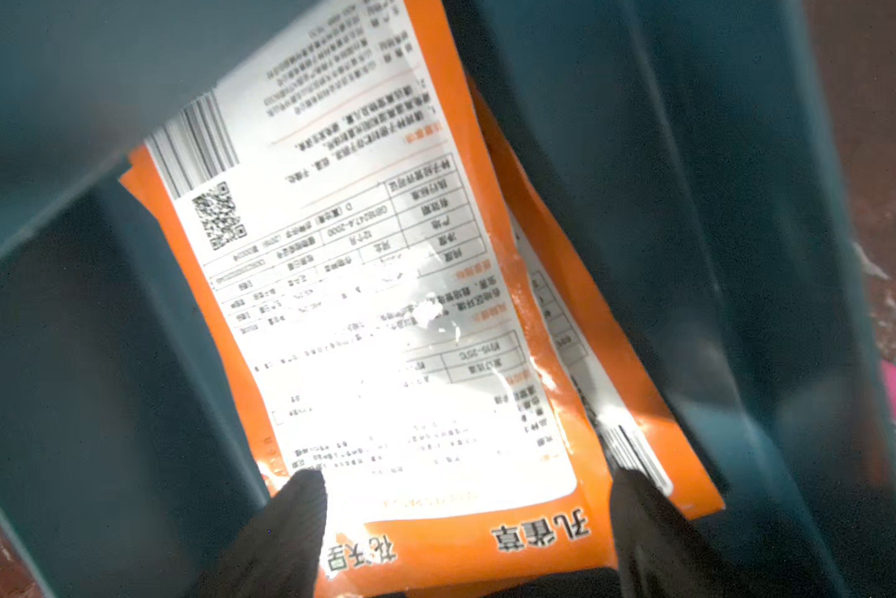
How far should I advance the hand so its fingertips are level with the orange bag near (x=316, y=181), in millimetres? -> About 54 mm.
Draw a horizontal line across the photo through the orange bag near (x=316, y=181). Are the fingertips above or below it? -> In the photo, the fingertips are below the orange bag near (x=316, y=181).
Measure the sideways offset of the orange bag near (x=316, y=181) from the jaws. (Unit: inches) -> Around 1.7 in left.
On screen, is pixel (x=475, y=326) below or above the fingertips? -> Pixel (x=475, y=326) appears above the fingertips in the image.
